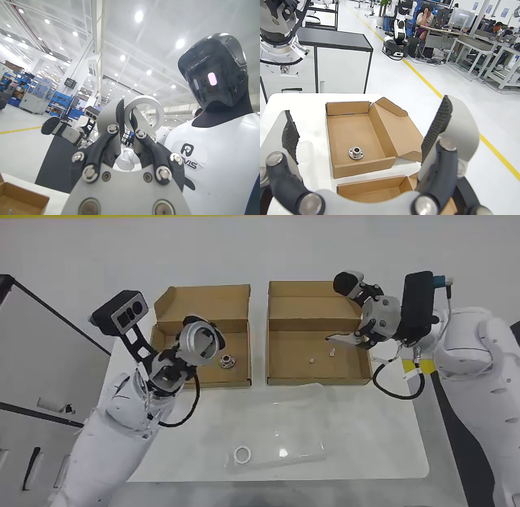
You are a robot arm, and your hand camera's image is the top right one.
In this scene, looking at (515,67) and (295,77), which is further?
(515,67)

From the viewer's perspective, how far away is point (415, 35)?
12.703 feet

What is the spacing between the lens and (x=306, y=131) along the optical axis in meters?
0.584

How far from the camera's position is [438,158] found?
2.95 inches

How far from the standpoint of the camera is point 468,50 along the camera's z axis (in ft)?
13.940

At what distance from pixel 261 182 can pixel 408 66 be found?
3.442m

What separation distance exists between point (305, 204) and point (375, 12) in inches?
269.39

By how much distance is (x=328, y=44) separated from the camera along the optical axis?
0.899m

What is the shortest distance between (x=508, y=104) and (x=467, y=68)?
4.685ft

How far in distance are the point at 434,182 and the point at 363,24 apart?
5583mm

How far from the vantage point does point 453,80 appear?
3.379m

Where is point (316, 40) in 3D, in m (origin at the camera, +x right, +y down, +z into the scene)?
(-0.466, -0.412, 0.888)

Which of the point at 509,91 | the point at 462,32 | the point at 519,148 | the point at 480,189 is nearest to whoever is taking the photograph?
the point at 480,189

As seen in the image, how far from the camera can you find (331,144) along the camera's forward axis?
572 mm

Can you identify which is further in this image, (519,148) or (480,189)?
(519,148)

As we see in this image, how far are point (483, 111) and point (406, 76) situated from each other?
4.590 feet

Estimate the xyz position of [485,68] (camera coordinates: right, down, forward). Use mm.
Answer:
(2296, -934, 3937)

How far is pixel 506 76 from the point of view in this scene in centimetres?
344.7

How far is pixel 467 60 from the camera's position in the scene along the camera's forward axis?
4.335m

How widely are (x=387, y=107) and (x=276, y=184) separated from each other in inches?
29.24

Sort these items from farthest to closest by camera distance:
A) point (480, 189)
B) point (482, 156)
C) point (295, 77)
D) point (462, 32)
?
point (462, 32) → point (482, 156) → point (480, 189) → point (295, 77)

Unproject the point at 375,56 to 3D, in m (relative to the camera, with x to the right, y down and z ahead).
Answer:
(-0.367, -1.110, 3.324)

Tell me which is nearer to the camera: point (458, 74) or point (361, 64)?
point (361, 64)
